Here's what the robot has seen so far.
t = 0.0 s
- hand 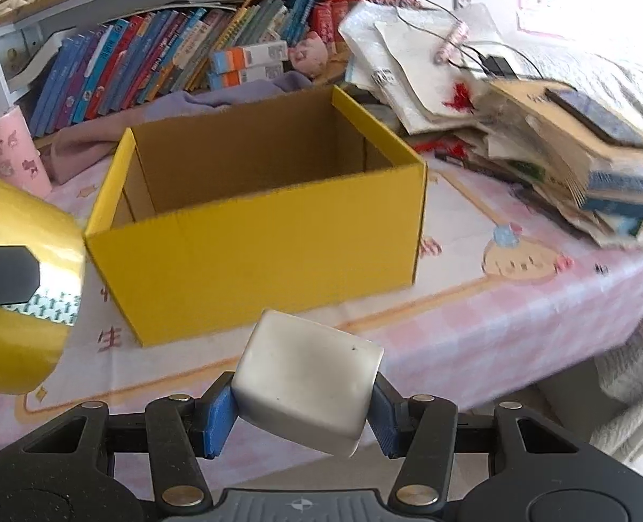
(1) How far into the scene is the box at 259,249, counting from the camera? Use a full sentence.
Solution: From the lens, the box at 259,249 is about 267 millimeters away.
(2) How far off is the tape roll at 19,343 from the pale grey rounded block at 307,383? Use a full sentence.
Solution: The distance of the pale grey rounded block at 307,383 from the tape roll at 19,343 is about 97 millimeters.
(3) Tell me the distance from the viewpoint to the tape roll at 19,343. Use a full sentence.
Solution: From where the picture was taken, the tape roll at 19,343 is about 101 millimeters away.
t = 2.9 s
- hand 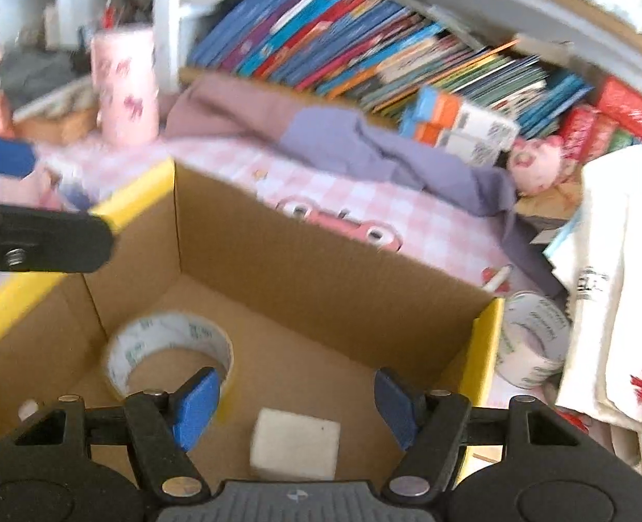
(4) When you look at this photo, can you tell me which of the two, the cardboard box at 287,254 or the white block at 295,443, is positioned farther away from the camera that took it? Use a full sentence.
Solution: Of the cardboard box at 287,254 and the white block at 295,443, the more remote from the camera is the cardboard box.
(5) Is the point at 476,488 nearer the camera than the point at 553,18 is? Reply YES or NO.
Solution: YES.
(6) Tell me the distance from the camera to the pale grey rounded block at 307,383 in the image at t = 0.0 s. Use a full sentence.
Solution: The pale grey rounded block at 307,383 in the image at t = 0.0 s lies at roughly 117 millimeters from the camera.
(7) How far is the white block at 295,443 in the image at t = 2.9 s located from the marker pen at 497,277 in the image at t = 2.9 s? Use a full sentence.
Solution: Measured point to point, the white block at 295,443 in the image at t = 2.9 s and the marker pen at 497,277 in the image at t = 2.9 s are 286 millimeters apart.
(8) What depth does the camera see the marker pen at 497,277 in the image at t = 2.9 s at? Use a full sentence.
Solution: The picture puts the marker pen at 497,277 in the image at t = 2.9 s at a depth of 387 millimeters.
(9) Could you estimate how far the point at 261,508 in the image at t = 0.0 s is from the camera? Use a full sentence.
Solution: From the lens, the point at 261,508 in the image at t = 0.0 s is about 52 millimeters away.
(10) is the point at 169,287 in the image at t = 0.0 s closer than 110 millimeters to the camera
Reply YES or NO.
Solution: NO.
